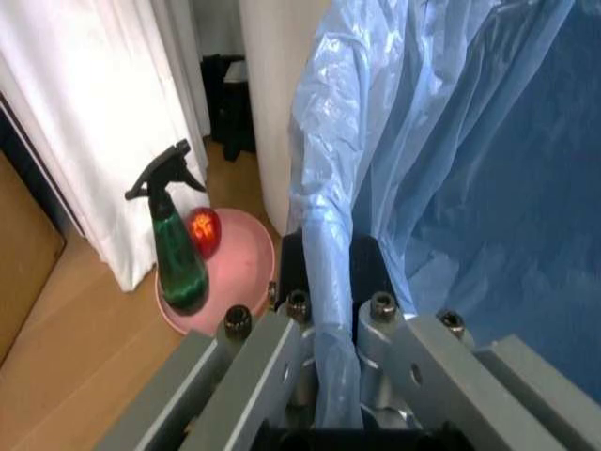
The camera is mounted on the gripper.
nearest to cam (the spot at pixel (552,333)|the spot at pixel (182,252)): the spot at pixel (552,333)
nearer item, the spot at pixel (399,46) vs the spot at pixel (84,337): the spot at pixel (399,46)
distance from the spot at pixel (84,337) to the spot at pixel (38,193): 0.226 m
the spot at pixel (552,333) / the spot at pixel (182,252) distance: 0.438 m
farther object (the spot at pixel (38,193) | the spot at pixel (101,23)): the spot at pixel (38,193)
the spot at pixel (554,54) depth (from camera): 0.171 m
straight-line distance the spot at pixel (399,46) to the spot at pixel (554,54): 0.102 m
